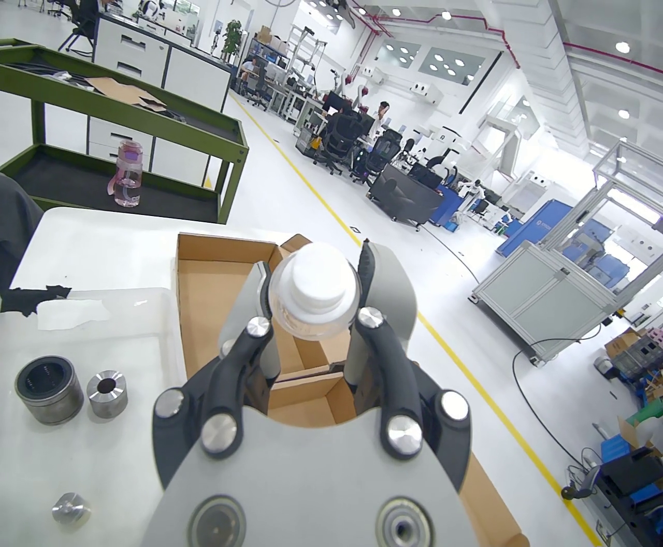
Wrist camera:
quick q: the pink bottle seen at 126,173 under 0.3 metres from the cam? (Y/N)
N.
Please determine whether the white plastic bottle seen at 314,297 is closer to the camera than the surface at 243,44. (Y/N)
Y.
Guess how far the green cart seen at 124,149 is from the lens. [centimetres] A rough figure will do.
Looks like 73 centimetres.
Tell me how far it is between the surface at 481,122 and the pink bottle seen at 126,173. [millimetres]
Close to 7655 millimetres.
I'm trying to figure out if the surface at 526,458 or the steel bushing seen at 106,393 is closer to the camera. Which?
The steel bushing seen at 106,393 is in front.
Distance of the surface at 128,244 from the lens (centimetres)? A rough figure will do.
50 centimetres, roughly.
